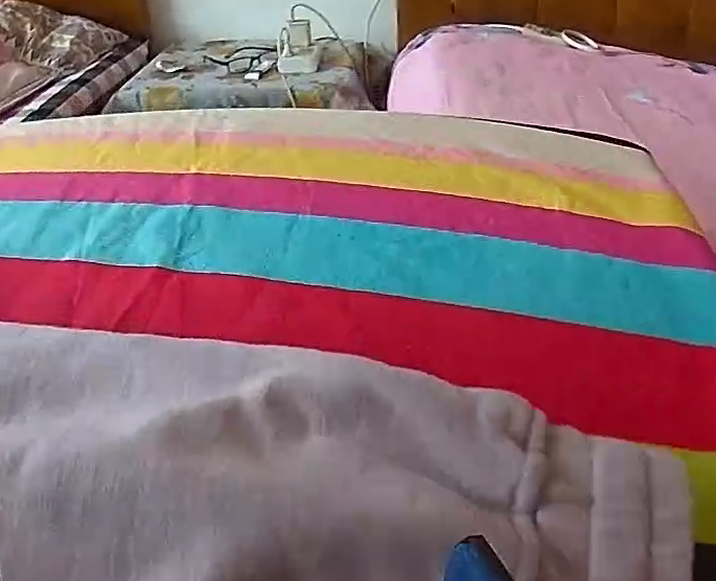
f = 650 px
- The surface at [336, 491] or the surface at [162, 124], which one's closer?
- The surface at [336, 491]
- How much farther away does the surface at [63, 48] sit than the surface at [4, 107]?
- Approx. 180 mm
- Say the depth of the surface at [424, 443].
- Approx. 195 mm
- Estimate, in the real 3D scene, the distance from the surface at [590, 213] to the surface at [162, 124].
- Approx. 309 mm
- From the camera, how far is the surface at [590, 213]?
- Approx. 369 mm
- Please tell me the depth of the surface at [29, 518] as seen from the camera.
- Approx. 175 mm
